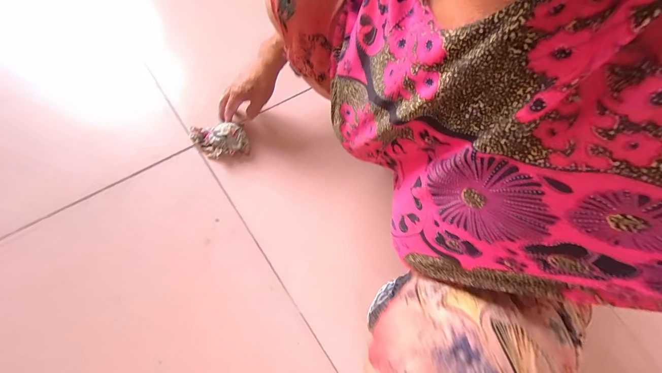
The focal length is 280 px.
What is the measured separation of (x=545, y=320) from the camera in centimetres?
25.9

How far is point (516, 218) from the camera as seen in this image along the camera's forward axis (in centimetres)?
17.8

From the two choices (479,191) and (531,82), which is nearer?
(531,82)

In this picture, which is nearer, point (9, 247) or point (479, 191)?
point (479, 191)

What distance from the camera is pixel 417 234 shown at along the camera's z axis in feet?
0.891

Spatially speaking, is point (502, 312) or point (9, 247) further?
point (9, 247)

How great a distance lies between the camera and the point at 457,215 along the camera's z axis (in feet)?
0.711

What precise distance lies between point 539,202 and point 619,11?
3.73 inches

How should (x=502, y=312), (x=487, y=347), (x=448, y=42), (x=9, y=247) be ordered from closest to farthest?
(x=448, y=42) < (x=487, y=347) < (x=502, y=312) < (x=9, y=247)

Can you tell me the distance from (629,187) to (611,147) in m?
0.021

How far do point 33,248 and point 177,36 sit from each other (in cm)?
87.7

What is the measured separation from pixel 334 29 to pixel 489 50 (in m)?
0.196

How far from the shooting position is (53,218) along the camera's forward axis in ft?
1.633

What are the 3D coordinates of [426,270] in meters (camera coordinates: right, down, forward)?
(0.094, 0.083, 0.281)

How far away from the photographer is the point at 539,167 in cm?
14.9

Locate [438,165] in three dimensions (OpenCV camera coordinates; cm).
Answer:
(8.1, -1.5, 21.4)

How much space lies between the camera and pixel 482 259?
224 mm

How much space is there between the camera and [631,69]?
0.339 feet

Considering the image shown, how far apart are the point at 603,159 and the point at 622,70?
38 mm

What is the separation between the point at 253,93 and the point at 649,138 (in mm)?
530

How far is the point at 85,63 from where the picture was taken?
1.616 feet

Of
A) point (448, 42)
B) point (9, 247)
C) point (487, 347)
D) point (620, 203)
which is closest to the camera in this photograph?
point (620, 203)

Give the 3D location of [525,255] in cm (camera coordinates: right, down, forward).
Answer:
(13.2, 4.7, 19.3)
